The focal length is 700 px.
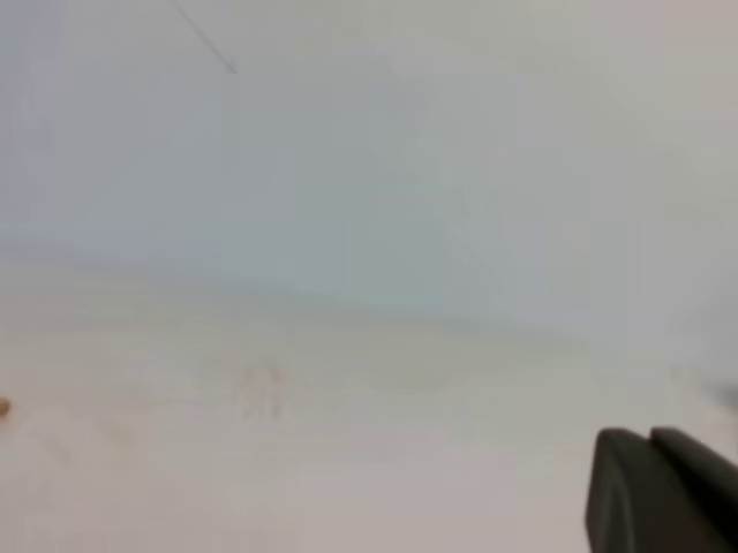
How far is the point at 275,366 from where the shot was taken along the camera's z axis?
0.511 m

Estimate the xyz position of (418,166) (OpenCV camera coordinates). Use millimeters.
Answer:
(48, -103, 551)

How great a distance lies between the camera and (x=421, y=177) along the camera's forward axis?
55.5cm

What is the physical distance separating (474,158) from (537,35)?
0.097 m

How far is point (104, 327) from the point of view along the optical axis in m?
0.520

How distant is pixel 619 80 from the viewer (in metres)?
0.502

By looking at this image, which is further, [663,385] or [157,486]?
[663,385]

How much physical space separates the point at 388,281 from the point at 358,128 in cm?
13.4

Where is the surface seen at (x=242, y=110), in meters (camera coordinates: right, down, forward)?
(-0.088, -0.145, 0.547)

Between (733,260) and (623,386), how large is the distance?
0.131 metres

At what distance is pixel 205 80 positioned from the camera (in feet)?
1.771

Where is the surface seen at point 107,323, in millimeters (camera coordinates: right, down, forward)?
(-185, 20, 526)

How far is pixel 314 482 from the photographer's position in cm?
41.3

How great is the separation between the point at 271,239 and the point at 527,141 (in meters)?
0.222

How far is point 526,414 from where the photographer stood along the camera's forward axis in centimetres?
50.9

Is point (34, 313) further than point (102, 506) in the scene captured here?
Yes

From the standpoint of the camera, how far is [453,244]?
58.0 centimetres

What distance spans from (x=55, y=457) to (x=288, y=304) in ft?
0.798

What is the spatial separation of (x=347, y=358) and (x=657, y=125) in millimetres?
285

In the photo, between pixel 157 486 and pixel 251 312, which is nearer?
pixel 157 486

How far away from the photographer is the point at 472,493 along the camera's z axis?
0.425 m
